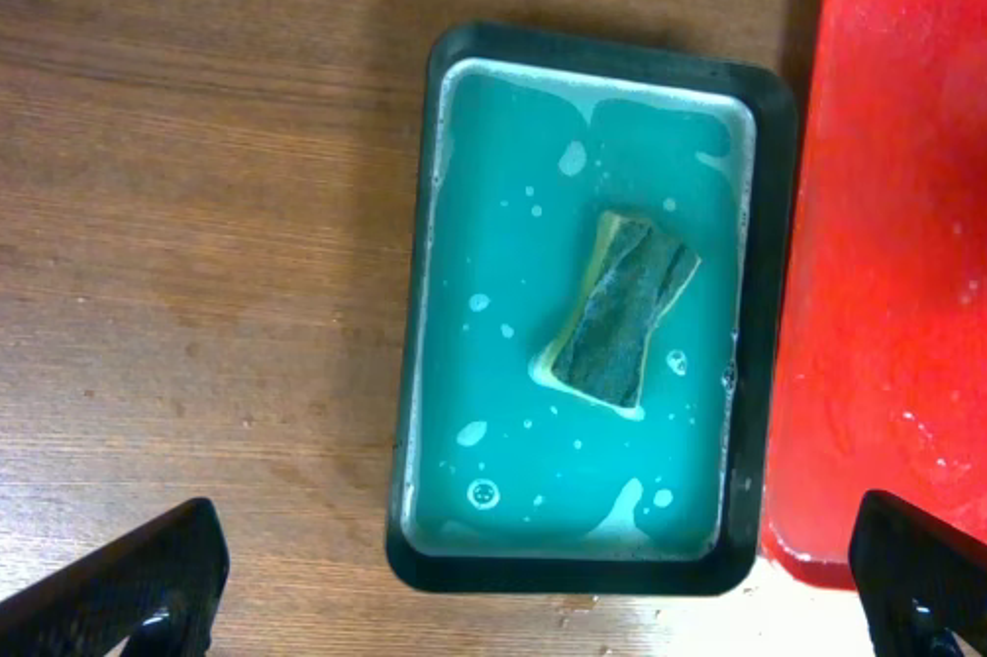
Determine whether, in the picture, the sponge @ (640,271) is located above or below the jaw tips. In the picture, the sponge @ (640,271) is above the jaw tips.
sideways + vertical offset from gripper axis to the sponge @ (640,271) Move the gripper 5.0 centimeters to the right and 5.8 centimeters down.
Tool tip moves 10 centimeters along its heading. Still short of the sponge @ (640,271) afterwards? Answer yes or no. Yes.
